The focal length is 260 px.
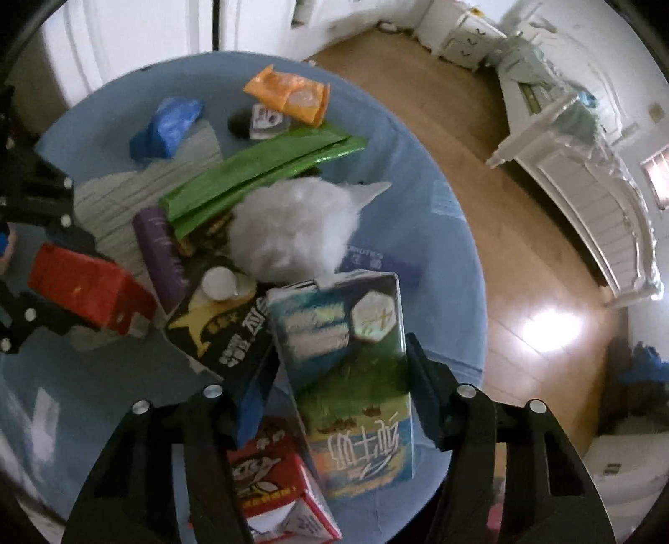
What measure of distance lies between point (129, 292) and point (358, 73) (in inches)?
59.88

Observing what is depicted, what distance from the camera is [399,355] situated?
99 millimetres

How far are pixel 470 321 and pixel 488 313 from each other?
2.846 feet

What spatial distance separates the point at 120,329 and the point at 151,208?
78 mm

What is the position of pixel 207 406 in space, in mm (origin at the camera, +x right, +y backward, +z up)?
(-40, -66, -39)

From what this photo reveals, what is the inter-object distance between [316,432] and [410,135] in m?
0.25

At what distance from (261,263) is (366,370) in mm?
66

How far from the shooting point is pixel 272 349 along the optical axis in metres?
0.10

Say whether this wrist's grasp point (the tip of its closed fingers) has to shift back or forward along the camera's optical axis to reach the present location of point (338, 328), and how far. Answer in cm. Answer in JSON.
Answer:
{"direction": "back", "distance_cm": 3.6}

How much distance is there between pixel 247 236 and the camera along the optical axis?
11.9 cm

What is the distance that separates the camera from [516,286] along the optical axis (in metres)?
0.97

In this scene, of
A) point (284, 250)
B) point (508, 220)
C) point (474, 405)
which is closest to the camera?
point (474, 405)

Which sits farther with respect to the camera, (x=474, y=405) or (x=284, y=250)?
(x=284, y=250)

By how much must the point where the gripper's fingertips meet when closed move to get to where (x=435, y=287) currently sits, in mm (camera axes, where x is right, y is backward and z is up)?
(73, -54, 31)

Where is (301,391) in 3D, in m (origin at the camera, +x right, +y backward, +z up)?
(-0.013, -0.091, -0.042)

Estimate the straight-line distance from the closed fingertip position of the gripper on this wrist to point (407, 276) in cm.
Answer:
8.2

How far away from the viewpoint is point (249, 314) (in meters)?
0.13

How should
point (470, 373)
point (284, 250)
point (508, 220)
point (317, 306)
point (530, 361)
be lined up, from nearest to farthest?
point (317, 306) < point (284, 250) < point (470, 373) < point (530, 361) < point (508, 220)

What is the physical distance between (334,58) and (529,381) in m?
1.98

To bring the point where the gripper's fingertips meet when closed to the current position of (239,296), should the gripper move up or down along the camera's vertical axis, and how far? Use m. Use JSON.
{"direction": "up", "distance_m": 0.028}

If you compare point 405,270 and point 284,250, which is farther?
point 405,270

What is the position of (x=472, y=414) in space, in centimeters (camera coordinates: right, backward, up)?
(4.1, -6.2, -4.0)

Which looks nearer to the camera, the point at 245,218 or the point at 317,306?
the point at 317,306

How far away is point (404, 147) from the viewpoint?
20.9 cm

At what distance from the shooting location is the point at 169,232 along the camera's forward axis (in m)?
0.14

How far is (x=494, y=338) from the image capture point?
0.87m

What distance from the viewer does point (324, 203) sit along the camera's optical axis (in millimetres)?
119
